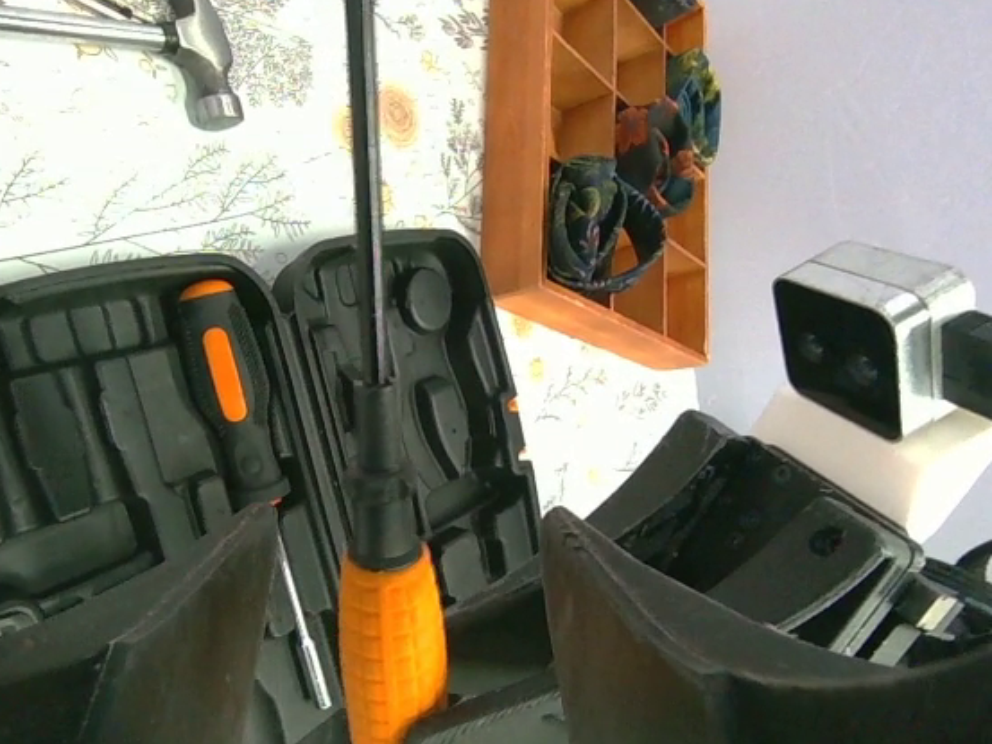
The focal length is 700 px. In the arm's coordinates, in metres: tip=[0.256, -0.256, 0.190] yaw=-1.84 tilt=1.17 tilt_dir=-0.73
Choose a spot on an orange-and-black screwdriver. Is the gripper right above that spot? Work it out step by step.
Orange-and-black screwdriver: pixel (221, 348)
Going straight down, the gripper lands at: (396, 516)
Gap right in the image ≈ 0.040 m (measured parallel to the ground, though from here the point appears left of the landing spot)
Gap up in the image ≈ 0.063 m
Image right, in the arm's axes = (cos(yaw), sin(yaw)) = (cos(-1.84), sin(-1.84)) = (-0.266, -0.964)
Image up, in the arm's axes = (-sin(yaw), cos(yaw)) = (0.964, -0.266)
Move = gap right × image right + gap up × image up = 0.040 × (-0.266, -0.964) + 0.063 × (0.964, -0.266) = (0.050, -0.055) m
New position = tip + move = (0.256, -0.256) + (0.050, -0.055) = (0.306, -0.311) m
Distance to move = √(0.050² + (-0.055)²) = 0.074 m
Lined up (within 0.02 m)? 0.074 ≥ 0.02, so no
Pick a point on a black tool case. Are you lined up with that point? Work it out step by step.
Black tool case: pixel (69, 452)
Going straight down, the gripper lands at: (396, 516)
Gap right in the image ≈ -0.014 m
Gap up in the image ≈ 0.019 m
Image right, in the arm's axes = (cos(yaw), sin(yaw)) = (cos(-1.84), sin(-1.84)) = (-0.266, -0.964)
Image up, in the arm's axes = (-sin(yaw), cos(yaw)) = (0.964, -0.266)
Move = gap right × image right + gap up × image up = -0.014 × (-0.266, -0.964) + 0.019 × (0.964, -0.266) = (0.022, 0.008) m
New position = tip + move = (0.256, -0.256) + (0.022, 0.008) = (0.278, -0.248) m
Distance to move = √(0.022² + 0.008²) = 0.023 m
Lined up (within 0.02 m)? 0.023 ≥ 0.02, so no
